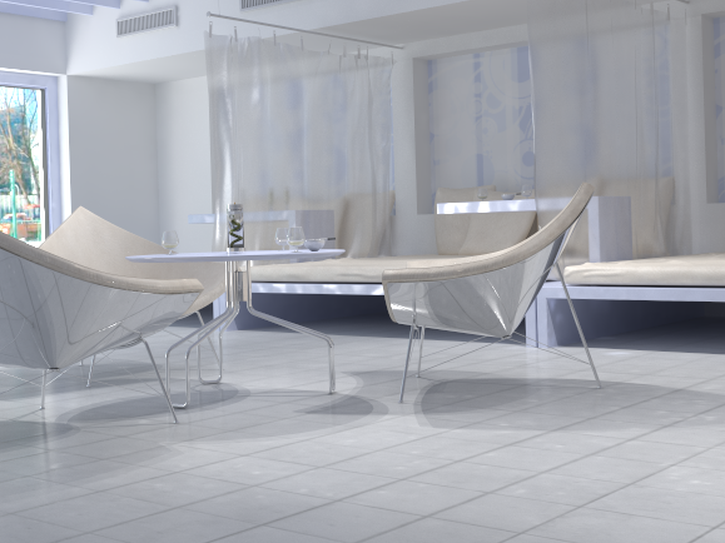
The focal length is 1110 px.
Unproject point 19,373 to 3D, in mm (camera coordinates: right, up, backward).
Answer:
(-1561, -464, -5000)

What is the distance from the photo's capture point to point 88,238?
513 cm

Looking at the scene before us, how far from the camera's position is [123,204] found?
9.83 metres

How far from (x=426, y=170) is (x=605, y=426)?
525 centimetres

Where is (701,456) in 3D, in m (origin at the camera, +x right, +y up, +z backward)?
(0.87, -0.48, -2.93)

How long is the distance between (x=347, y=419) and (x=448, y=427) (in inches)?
14.0

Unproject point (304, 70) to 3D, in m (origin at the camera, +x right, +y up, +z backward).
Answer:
(-0.39, 1.37, -7.51)

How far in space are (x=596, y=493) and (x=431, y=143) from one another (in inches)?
242

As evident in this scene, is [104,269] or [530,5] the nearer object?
[104,269]

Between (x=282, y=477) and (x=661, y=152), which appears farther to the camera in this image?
(x=661, y=152)

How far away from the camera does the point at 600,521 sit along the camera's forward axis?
2321 millimetres

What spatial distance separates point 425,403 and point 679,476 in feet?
4.23

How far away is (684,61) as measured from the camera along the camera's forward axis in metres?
6.98

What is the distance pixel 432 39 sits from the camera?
8219mm

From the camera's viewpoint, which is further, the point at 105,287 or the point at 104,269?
the point at 104,269

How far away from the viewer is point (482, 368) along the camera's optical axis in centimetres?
478

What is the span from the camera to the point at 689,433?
127 inches

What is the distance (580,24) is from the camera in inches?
232

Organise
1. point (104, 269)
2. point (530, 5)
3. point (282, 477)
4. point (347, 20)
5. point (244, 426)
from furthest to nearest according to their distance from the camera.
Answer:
point (347, 20), point (530, 5), point (104, 269), point (244, 426), point (282, 477)

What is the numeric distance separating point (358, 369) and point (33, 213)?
7.21 meters

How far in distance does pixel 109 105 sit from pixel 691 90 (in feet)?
16.6

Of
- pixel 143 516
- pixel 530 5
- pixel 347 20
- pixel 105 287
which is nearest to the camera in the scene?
pixel 143 516

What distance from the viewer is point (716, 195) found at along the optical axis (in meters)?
7.16
